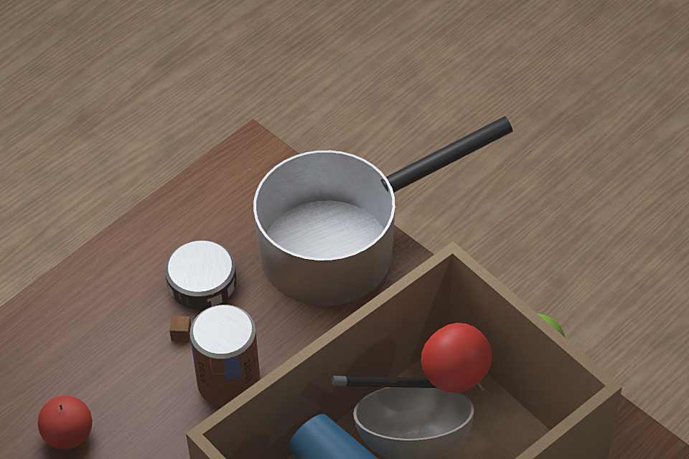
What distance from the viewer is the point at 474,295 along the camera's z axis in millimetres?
1973

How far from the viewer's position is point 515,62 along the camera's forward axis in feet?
10.649

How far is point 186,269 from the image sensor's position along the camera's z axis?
6.954 ft

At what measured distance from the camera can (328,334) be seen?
1893mm

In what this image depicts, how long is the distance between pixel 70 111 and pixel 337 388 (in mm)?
1369

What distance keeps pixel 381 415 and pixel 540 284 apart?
104.3cm

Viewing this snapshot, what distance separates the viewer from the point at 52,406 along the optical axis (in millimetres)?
1977

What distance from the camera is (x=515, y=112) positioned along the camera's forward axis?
316.9cm

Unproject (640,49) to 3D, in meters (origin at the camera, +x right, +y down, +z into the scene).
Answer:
(0.551, -0.335, 3.260)

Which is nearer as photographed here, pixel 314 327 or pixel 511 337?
pixel 511 337

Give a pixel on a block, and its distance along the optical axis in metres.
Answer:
(180, 328), 2.081 metres

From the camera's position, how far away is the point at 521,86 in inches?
126.28

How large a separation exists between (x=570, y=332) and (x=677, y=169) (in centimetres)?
40.7

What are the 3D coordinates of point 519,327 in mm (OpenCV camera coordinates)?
(192, 108, 1930)

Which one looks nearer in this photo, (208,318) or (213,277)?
(208,318)

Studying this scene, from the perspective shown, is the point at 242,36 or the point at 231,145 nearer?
the point at 231,145

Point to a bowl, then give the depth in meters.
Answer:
(413,422), 1.939 meters

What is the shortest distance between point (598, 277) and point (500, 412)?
37.50 inches

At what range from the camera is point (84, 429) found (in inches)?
77.88
